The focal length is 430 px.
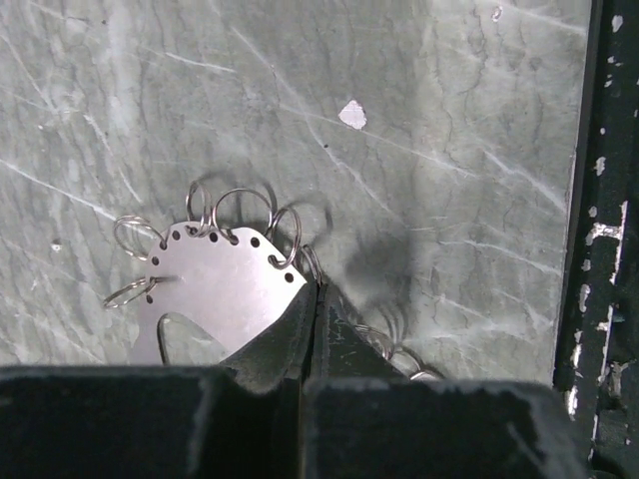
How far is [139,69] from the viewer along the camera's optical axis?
0.585ft

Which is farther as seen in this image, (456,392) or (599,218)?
(599,218)

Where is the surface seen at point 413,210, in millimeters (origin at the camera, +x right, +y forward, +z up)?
(34, 152, 10)

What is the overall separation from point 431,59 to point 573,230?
72 millimetres

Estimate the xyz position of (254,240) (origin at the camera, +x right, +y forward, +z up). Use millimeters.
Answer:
(-26, 175, -1)

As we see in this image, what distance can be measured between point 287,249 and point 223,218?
31mm

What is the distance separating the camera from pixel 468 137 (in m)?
0.14

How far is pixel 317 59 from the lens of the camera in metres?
0.15

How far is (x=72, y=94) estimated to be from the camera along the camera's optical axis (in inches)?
7.57

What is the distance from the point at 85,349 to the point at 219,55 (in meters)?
0.16

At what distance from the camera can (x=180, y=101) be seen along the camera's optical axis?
0.573 feet

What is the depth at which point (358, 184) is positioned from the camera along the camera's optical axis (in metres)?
0.16

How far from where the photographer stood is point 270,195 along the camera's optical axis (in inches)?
6.68

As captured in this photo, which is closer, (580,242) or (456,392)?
(456,392)

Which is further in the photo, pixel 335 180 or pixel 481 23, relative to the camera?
pixel 335 180

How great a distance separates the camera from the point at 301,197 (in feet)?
0.54

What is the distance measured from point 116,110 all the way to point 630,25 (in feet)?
0.62
